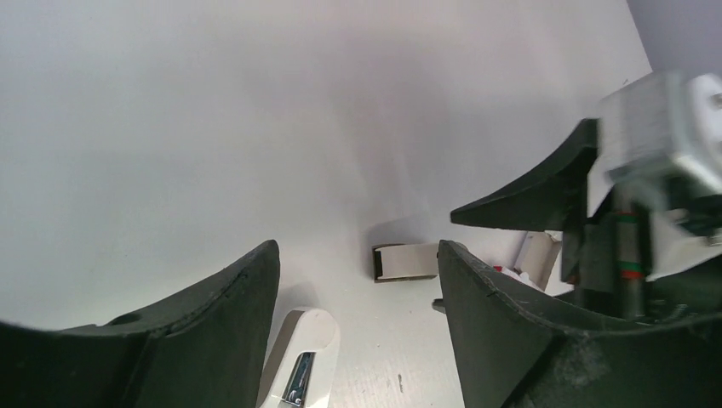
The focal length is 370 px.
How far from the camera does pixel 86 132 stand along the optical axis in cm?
20.7

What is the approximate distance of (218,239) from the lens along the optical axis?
0.229 metres

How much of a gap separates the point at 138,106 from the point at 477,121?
0.294 m

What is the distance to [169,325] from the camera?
69 mm

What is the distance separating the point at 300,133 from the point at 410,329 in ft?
0.561

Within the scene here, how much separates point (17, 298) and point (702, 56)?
88.8cm

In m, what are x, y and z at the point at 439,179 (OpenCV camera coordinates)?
(0.068, -0.025, 0.329)

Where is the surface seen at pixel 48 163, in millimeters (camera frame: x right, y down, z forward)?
(-170, -23, 195)

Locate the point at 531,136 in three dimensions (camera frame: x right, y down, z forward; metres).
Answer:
(0.188, -0.080, 0.411)

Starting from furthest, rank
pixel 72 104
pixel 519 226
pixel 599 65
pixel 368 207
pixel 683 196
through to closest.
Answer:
pixel 599 65, pixel 368 207, pixel 519 226, pixel 72 104, pixel 683 196

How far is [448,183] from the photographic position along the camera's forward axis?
0.334 meters

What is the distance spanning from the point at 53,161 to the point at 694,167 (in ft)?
0.922

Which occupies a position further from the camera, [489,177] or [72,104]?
[489,177]

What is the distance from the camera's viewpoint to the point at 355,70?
310mm

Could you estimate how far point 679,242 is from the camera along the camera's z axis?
0.156 metres

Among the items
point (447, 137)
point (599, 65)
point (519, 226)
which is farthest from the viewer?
point (599, 65)

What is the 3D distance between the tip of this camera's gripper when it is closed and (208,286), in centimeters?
6.5

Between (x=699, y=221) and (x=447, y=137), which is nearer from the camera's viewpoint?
(x=699, y=221)

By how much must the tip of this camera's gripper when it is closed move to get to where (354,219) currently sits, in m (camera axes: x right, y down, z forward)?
(-0.005, -0.008, 0.129)

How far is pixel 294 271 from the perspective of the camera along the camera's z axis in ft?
0.812

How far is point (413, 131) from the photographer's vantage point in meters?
0.326

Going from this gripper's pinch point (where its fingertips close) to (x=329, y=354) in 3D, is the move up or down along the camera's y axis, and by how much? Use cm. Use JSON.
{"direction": "down", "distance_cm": 7.2}

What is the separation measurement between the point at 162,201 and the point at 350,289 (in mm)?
136

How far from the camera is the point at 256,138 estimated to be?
25.5 centimetres

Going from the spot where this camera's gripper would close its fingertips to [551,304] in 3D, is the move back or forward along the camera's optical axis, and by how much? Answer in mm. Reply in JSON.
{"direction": "back", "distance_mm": 67}

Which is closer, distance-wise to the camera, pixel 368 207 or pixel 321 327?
pixel 321 327

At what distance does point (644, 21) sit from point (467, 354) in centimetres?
81.0
